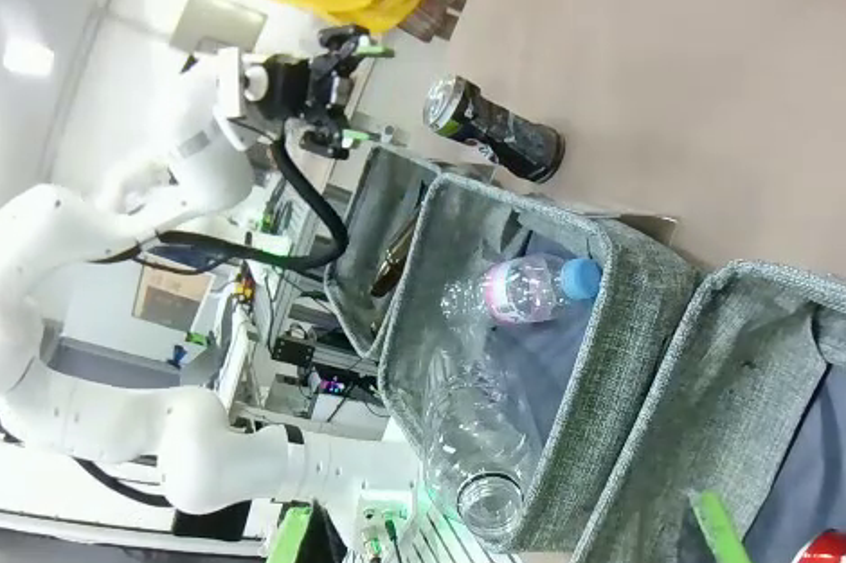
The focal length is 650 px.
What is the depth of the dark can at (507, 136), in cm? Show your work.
Real size ≈ 13.9 cm
Endpoints: (429, 94), (558, 163)
Apparent size = √((558 − 429)² + (163 − 94)²) = 146 px
Distance from the camera = focal length × real size / apparent size = 650 × 13.9 / 146 = 61.9 cm
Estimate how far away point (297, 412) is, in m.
2.546
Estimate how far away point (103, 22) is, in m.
4.362
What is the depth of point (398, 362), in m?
0.633
